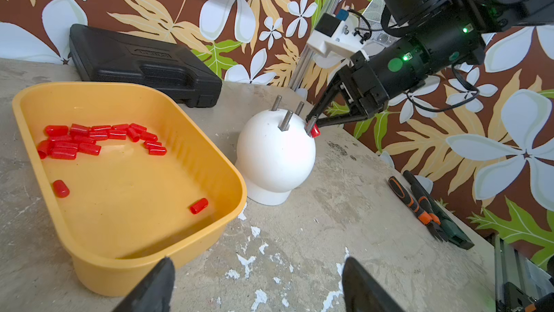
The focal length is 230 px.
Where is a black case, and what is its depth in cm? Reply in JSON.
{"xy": [112, 56], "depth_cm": 37.4}
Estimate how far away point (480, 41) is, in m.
0.248
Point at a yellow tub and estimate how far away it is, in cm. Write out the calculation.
Pixel: (124, 220)
Endpoints: (47, 205), (200, 130)
Size in pixels = √((200 − 47)² + (205 − 130)²) = 170 px
Actual size ≈ 16.7 cm
Distance = focal length × actual size ÷ size in pixels = 230 × 16.7 ÷ 170 = 22.6 cm
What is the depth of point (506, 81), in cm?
54.2
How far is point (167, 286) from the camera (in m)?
0.088
